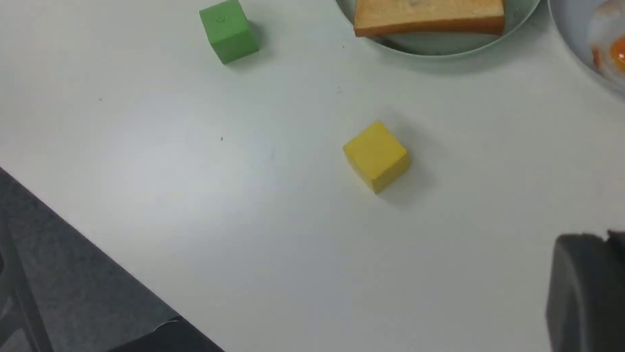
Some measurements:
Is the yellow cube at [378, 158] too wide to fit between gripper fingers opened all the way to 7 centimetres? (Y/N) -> N
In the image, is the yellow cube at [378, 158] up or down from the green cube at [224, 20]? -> down
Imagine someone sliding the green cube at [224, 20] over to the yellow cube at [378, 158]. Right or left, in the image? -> right
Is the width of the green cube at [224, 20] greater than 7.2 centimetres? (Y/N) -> N
